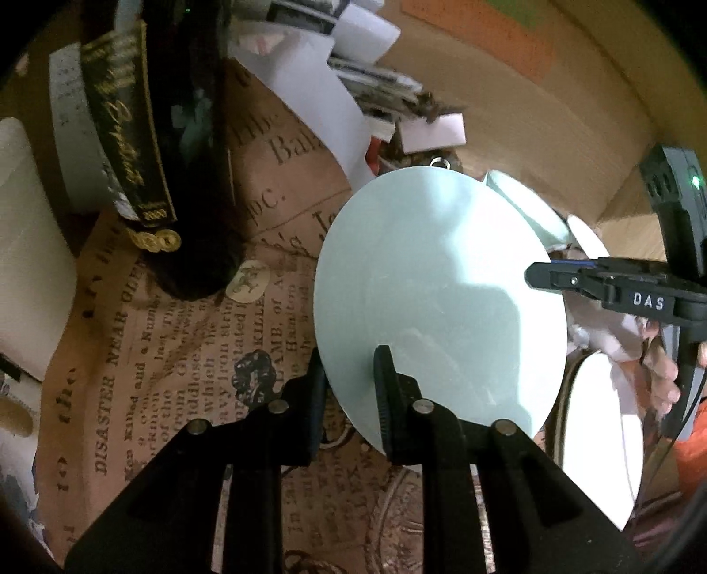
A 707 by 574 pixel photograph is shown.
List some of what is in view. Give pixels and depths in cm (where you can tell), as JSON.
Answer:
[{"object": "dark wine bottle", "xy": [177, 155], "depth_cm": 8.5}, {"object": "pale green plate", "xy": [438, 300], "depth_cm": 14.6}, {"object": "newspaper-print cover", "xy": [177, 353], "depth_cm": 12.9}, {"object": "white plate", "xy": [601, 437]}]

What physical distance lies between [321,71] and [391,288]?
0.138m

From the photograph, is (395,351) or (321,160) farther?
(321,160)

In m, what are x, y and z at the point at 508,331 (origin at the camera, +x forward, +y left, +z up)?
(0.144, -0.094, -0.028)

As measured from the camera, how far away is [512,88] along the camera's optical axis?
22.9cm

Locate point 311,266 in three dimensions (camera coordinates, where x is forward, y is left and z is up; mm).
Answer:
(178, 28, 13)

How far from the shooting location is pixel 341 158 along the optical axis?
16.2cm

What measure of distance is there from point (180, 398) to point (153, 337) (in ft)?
0.164

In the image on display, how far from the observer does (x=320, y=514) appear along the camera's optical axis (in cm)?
9.3

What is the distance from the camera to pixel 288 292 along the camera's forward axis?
0.544 feet

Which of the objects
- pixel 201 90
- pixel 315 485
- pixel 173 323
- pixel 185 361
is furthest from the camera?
pixel 173 323

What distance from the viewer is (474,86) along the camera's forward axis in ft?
0.774

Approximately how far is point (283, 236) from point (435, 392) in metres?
0.130

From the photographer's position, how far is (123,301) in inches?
5.24

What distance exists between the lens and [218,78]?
0.082 meters

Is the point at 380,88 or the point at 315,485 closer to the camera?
the point at 315,485

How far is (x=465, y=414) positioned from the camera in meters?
0.118

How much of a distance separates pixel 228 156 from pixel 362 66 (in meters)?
0.118
